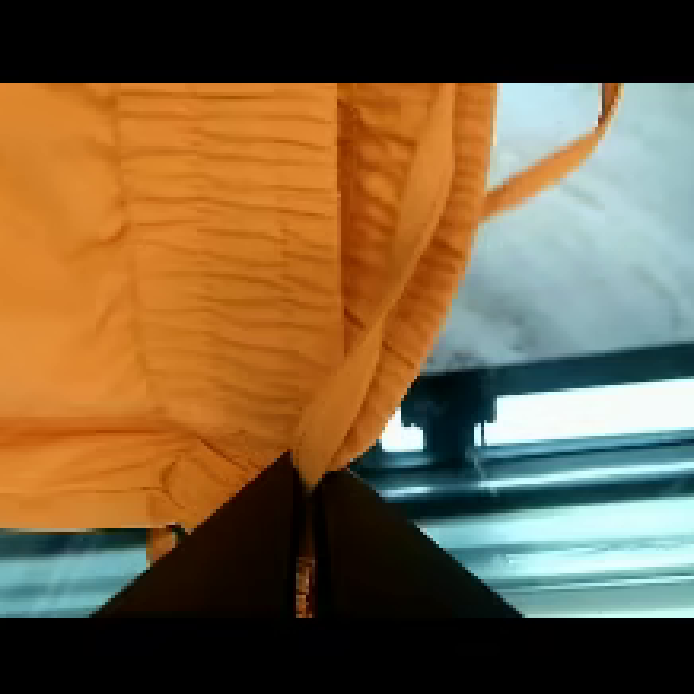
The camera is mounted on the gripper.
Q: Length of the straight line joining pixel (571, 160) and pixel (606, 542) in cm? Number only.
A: 16.0
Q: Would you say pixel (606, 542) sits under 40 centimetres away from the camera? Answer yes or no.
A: Yes.
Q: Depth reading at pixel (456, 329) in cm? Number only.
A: 28.4
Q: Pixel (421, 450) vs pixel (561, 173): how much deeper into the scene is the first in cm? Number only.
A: 4.7
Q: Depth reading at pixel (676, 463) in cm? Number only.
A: 29.7
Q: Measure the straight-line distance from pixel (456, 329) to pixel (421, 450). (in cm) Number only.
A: 5.5
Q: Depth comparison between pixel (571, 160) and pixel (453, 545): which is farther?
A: pixel (453, 545)
